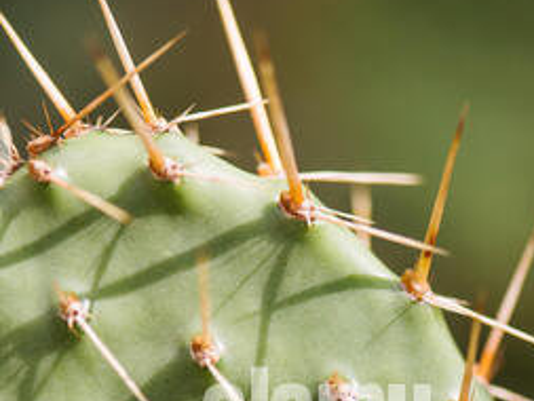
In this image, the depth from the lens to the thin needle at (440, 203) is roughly 309 millimeters.
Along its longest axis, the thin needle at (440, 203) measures 30 millimeters.
